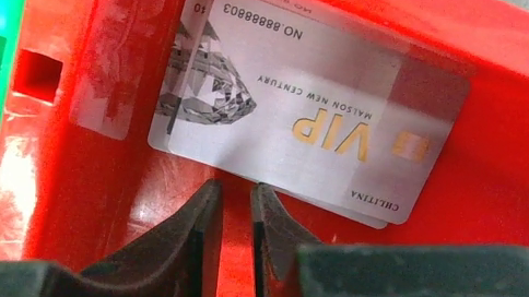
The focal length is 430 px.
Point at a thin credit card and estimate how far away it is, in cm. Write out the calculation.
Position in the image: (296, 105)
Edge pixels: (170, 59), (436, 157)
Span in the image = sqrt((436 - 170)^2 + (157 - 59)^2) = 283 px
True span: about 9.4 cm
Distance from the camera = focal length * true span / span in the image = 430 * 9.4 / 283 = 14.3 cm
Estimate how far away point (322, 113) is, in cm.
14.1
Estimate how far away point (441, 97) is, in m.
0.141
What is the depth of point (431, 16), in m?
0.067
